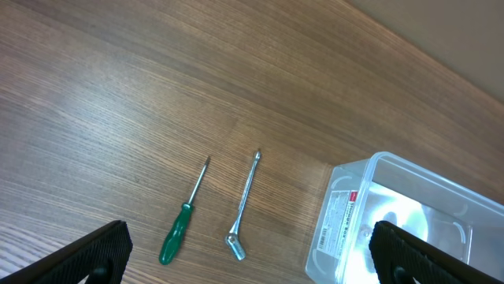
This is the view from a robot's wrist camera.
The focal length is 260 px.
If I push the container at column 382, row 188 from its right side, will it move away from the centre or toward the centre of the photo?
Toward the centre.
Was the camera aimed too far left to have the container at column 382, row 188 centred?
Yes.
